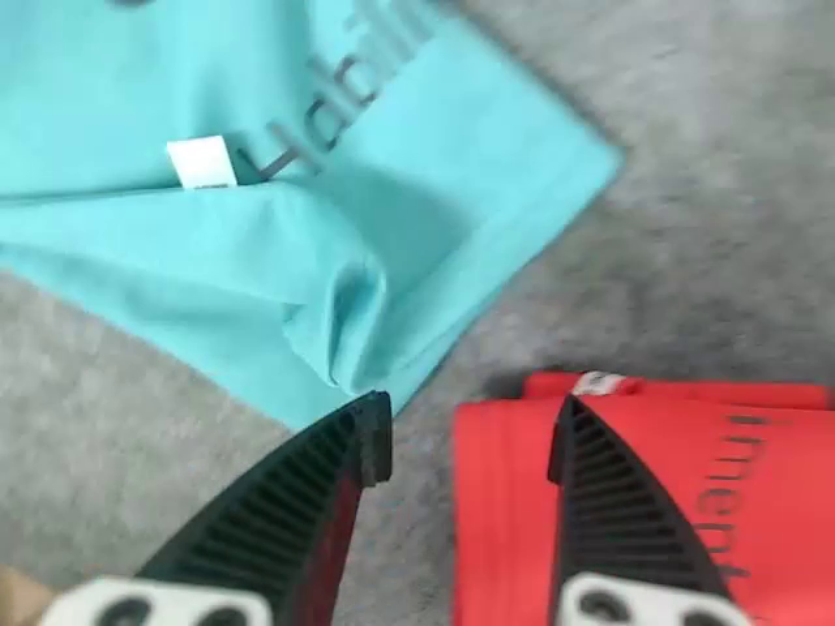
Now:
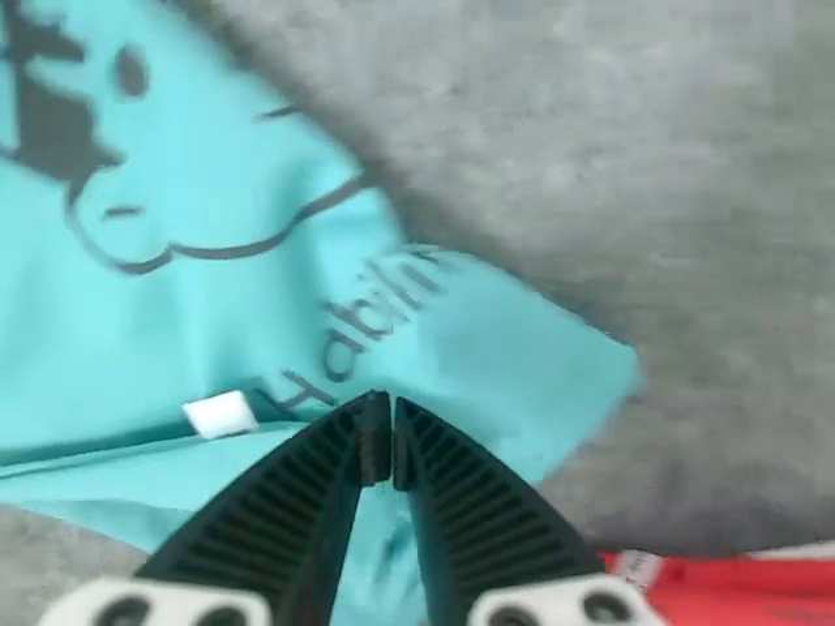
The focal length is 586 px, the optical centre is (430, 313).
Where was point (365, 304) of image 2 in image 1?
[355, 60]
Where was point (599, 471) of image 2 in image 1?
[571, 290]
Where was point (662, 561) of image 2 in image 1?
[620, 378]
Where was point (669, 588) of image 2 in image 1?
[628, 393]
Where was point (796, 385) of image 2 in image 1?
[770, 215]
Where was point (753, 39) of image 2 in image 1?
out of view
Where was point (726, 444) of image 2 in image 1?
[696, 272]
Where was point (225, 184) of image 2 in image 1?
out of view
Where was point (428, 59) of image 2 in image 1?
out of view
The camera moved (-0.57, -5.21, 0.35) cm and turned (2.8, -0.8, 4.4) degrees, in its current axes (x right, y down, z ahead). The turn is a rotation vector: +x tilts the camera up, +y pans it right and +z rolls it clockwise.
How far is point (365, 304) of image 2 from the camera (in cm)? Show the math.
Match in image 1: (355, 60)
Lens distortion: small
Without the rotation = (355, 60) rotated by (-2.8, 0.8, -4.4) degrees = (347, 100)
Shift in y = 100 - 304 = -204 px
Pixels from centre = 100 - 313 = -213 px
Depth = (focal length * move down - pixels from centre * move ahead) / shift = (586 * (-5.21) - (-213) * 0.35) / (-204) = (-3053.06 - (-74.55)) / (-204) = -2978.51 / (-204) = 14.6 cm
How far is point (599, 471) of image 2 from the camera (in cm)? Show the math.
Match in image 1: (571, 290)
Lens distortion: small
Without the rotation = (571, 290) rotated by (-2.8, 0.8, -4.4) degrees = (578, 308)
Shift in y = 308 - 471 = -163 px
Pixels from centre = 308 - 313 = -5 px
Depth = (focal length * move down - pixels from centre * move ahead) / shift = (586 * (-5.21) - (-5) * 0.35) / (-163) = (-3053.06 - (-1.75)) / (-163) = -3051.31 / (-163) = 18.7 cm
